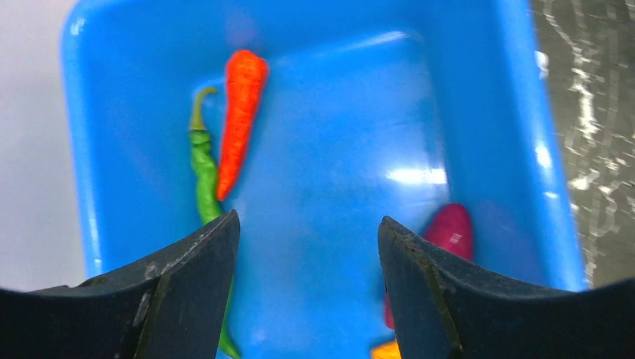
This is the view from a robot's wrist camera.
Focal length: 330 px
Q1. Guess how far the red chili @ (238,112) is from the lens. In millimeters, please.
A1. 311 mm or so.

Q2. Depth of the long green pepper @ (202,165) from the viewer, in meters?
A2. The depth is 0.325 m.

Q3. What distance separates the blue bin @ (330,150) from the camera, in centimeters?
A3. About 31.6 cm from the camera.

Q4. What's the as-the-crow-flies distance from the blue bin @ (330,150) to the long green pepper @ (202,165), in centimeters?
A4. It's about 12.9 cm.

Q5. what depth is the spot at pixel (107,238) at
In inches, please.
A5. Somewhere near 9.1 in.

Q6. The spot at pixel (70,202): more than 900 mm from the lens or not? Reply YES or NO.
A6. NO

